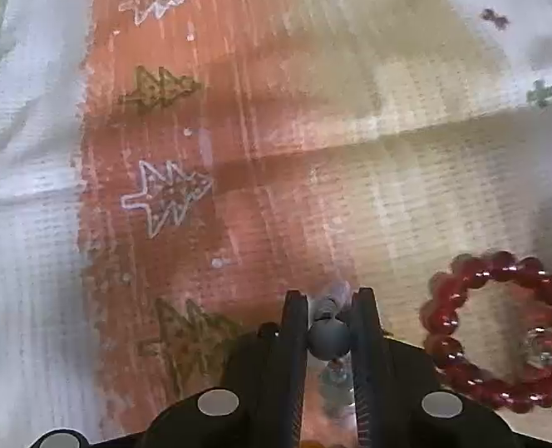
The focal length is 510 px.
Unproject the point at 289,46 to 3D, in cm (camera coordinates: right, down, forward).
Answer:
(0.6, -9.2, 25.6)

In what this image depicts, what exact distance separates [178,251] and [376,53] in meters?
0.141

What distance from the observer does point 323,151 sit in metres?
0.229

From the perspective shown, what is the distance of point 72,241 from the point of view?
21.6 centimetres

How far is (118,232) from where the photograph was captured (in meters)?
0.218

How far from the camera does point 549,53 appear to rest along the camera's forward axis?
0.243 metres

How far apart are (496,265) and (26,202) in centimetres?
21.6

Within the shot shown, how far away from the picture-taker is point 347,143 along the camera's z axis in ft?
0.756

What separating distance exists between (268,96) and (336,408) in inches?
5.79

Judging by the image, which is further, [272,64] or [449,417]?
[272,64]

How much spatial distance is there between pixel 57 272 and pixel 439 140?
18.3 cm

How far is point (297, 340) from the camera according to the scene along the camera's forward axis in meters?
0.103

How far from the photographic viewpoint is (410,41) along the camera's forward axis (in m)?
0.252

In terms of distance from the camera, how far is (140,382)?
19.2 centimetres

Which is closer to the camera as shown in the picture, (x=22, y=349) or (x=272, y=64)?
(x=22, y=349)

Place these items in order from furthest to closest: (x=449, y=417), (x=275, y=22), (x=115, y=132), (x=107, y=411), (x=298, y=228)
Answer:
(x=275, y=22)
(x=115, y=132)
(x=298, y=228)
(x=107, y=411)
(x=449, y=417)

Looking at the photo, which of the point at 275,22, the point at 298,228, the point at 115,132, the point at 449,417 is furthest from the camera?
the point at 275,22

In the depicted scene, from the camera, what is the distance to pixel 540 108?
22.9cm

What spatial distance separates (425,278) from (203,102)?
134 millimetres

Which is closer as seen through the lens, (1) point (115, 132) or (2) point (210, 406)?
(2) point (210, 406)

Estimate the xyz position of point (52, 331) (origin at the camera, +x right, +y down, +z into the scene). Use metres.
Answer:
(-0.095, 0.046, 0.200)

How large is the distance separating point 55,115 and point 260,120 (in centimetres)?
10.9

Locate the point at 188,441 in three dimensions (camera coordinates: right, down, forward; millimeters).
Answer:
(-14, 33, 73)
